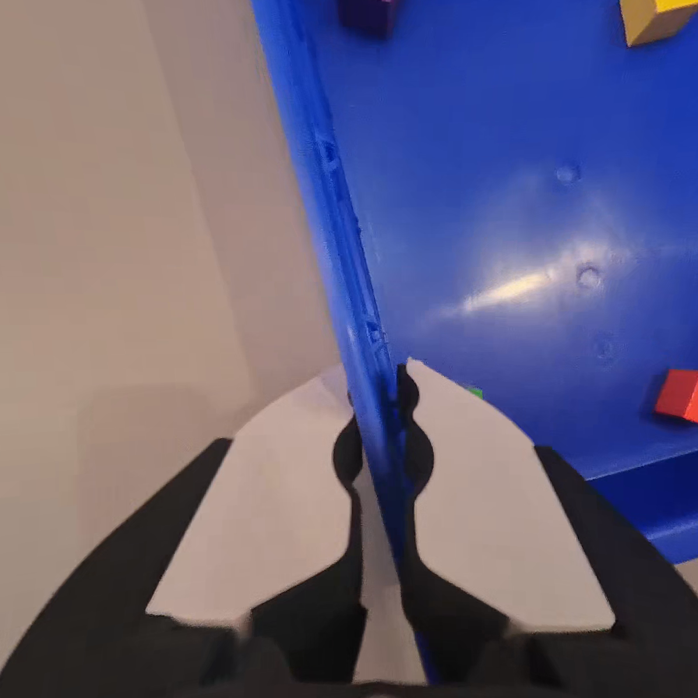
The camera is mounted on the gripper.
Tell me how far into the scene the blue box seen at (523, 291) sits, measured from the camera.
19.9 centimetres
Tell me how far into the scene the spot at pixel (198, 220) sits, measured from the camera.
20.4 centimetres
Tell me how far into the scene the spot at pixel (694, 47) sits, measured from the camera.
19.9 centimetres
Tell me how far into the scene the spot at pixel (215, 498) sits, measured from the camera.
8.1 centimetres
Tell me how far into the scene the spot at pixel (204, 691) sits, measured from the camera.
4.9 centimetres
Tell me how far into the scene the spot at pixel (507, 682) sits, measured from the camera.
5.0 centimetres
